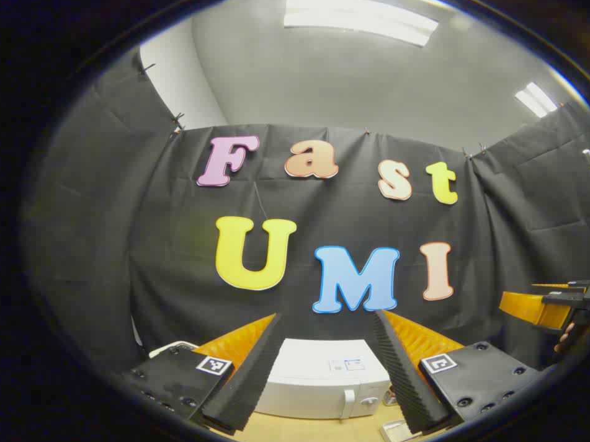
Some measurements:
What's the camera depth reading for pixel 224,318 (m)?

~0.697 metres

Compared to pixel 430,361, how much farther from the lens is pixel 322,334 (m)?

~0.634 metres

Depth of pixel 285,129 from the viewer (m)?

~1.136 metres

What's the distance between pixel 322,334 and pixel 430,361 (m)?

~0.779 metres

